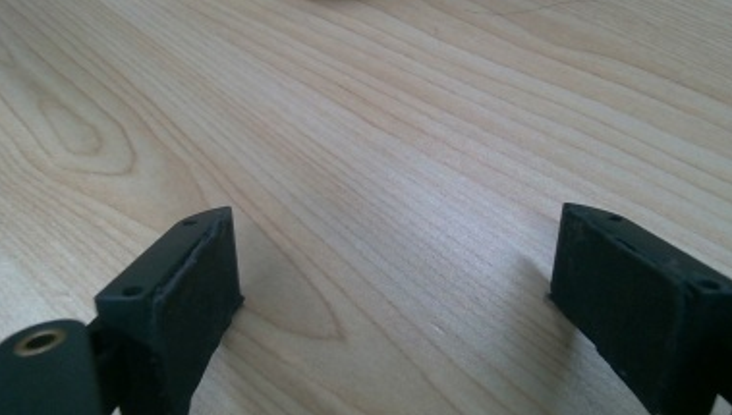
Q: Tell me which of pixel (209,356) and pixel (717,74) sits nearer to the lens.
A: Going with pixel (209,356).
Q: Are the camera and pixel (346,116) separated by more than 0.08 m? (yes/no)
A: yes
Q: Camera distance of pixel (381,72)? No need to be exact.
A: Its depth is about 0.14 m.
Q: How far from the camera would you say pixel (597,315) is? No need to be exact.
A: It's about 0.08 m away.
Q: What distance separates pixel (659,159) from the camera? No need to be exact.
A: Approximately 0.12 m.
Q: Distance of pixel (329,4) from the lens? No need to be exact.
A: 0.15 m, roughly.
